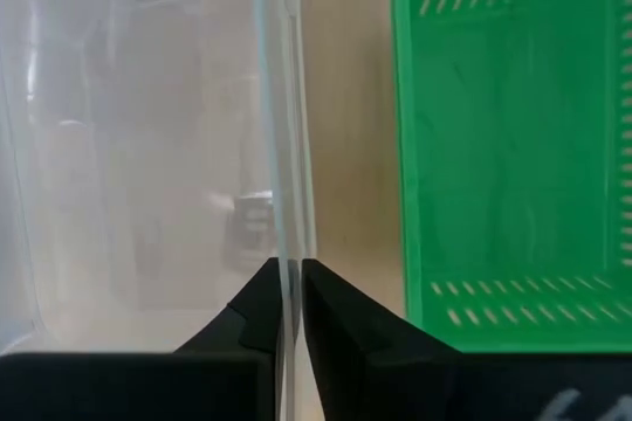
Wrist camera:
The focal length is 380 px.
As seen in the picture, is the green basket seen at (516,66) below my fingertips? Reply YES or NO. NO
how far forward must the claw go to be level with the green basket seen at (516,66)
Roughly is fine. approx. 9 centimeters
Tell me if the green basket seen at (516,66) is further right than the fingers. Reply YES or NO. YES
